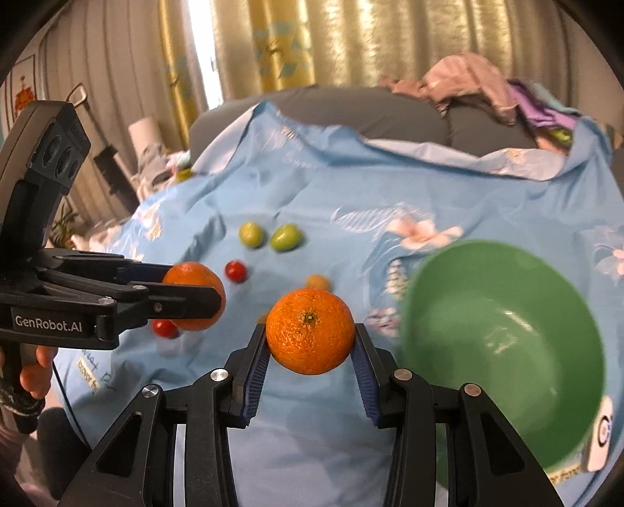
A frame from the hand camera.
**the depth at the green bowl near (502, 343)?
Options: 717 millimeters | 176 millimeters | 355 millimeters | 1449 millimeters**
176 millimeters

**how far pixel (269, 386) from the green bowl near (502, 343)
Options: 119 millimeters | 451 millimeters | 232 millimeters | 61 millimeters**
232 millimeters

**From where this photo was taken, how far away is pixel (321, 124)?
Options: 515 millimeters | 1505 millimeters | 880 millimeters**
515 millimeters

